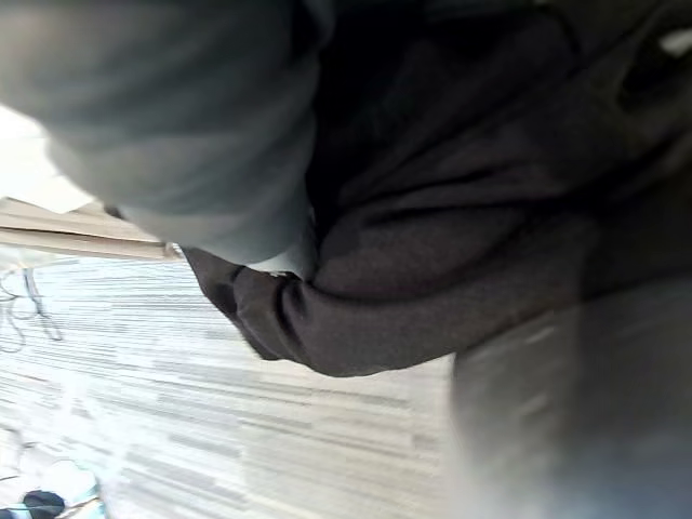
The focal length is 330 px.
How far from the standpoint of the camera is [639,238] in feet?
0.263

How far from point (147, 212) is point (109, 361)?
3.630 feet

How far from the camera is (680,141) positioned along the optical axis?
0.077 meters

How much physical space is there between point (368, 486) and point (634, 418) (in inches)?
28.93

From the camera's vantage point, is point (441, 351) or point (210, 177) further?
point (441, 351)

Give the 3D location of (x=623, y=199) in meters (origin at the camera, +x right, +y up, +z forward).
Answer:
(0.074, 0.019, 0.084)

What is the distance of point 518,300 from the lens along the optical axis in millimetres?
88

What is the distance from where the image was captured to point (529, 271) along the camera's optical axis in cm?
8.6

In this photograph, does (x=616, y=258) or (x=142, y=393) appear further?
(x=142, y=393)

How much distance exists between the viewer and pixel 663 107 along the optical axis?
0.244 ft

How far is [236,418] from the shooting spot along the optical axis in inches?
31.37

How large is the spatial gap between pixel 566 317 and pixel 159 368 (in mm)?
987

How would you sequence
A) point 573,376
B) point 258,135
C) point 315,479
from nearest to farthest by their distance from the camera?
1. point 258,135
2. point 573,376
3. point 315,479

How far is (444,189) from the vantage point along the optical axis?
0.085 m

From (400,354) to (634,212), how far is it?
73mm

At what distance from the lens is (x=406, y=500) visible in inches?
25.49

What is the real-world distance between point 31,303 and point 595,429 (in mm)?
1427

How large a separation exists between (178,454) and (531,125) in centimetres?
106.4

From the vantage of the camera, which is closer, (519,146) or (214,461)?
(519,146)

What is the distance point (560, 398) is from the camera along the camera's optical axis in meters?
0.084

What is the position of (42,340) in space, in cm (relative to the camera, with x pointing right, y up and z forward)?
(-94.6, -21.8, 104.1)

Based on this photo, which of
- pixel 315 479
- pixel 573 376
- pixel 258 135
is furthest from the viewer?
pixel 315 479

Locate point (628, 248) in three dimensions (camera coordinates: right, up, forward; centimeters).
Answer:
(7.3, 0.6, 8.1)
